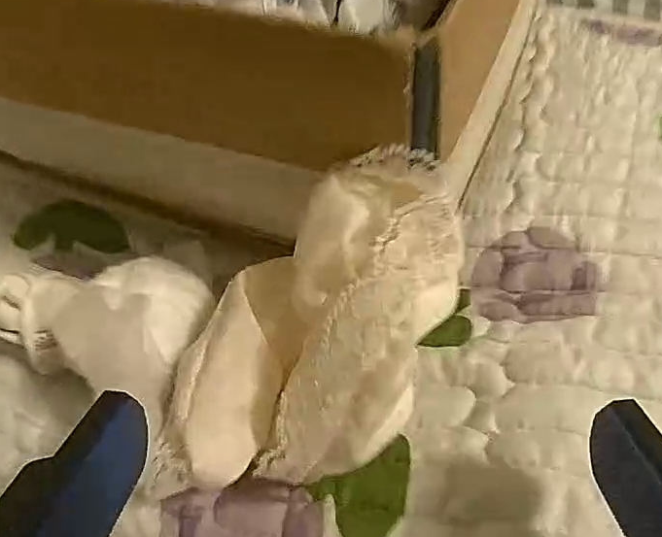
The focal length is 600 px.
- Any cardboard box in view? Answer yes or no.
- yes
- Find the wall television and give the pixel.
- no wall television visible
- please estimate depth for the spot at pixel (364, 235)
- 124 millimeters
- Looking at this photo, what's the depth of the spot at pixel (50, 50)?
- 139 millimeters
